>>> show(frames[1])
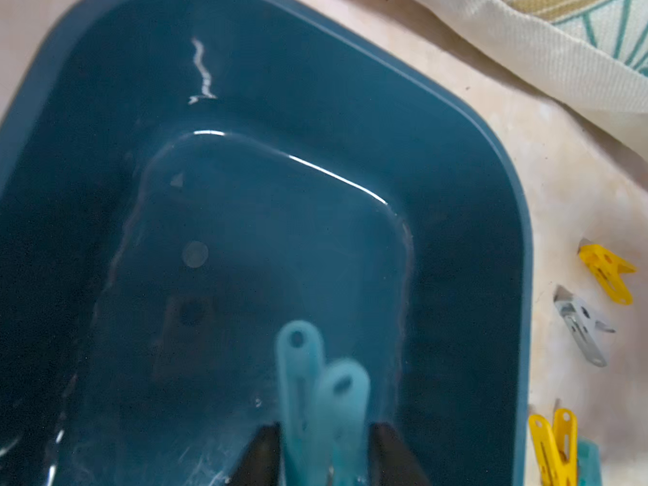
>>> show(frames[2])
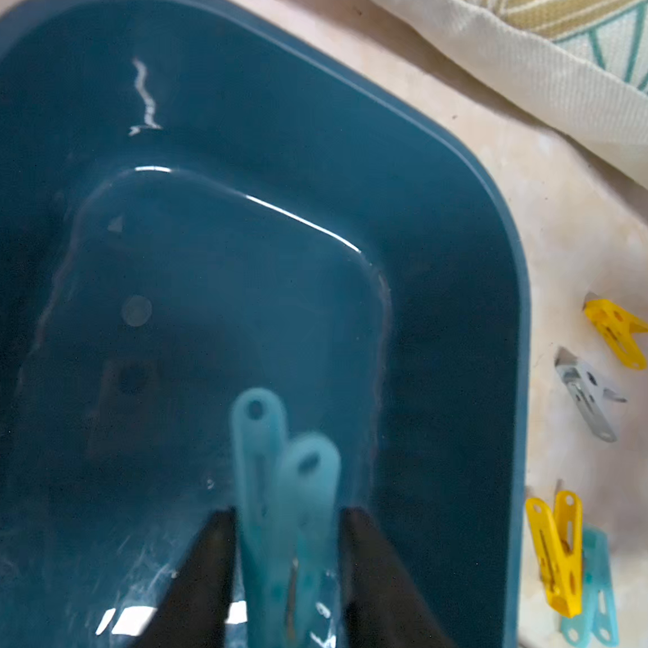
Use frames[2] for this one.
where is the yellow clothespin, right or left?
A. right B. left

A.

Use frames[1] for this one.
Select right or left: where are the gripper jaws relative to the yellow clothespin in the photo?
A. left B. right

A.

